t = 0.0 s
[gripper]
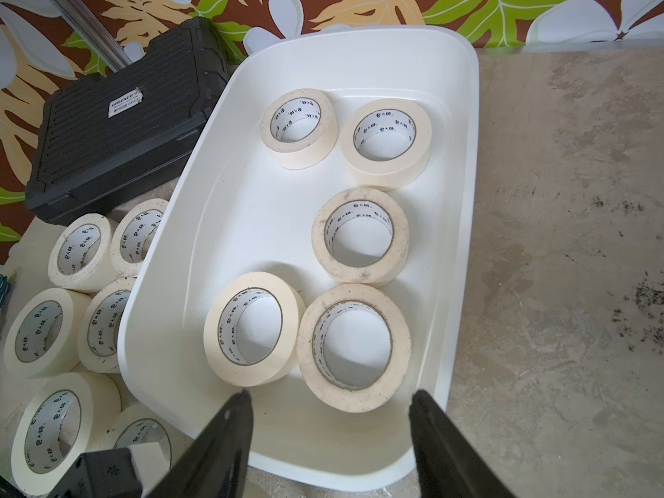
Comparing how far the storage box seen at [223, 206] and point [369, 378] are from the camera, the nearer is point [369, 378].
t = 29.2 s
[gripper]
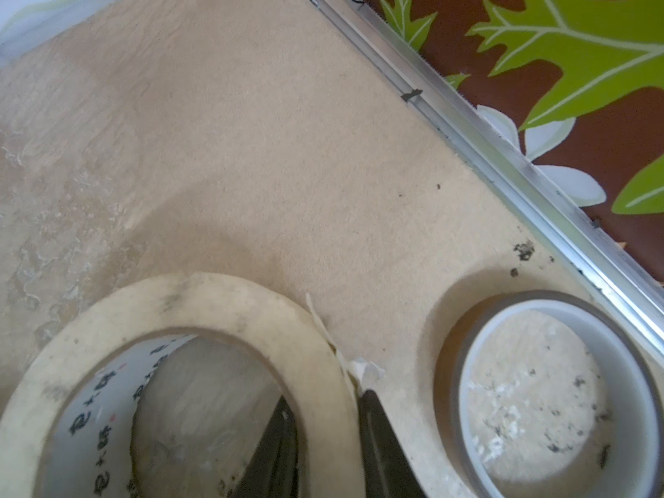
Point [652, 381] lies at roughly 12.0 cm from the camera.
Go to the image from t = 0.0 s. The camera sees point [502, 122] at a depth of 37.9 cm.
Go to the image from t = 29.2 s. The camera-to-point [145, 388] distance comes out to 11.8 cm.
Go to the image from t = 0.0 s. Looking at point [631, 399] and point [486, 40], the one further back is point [486, 40].
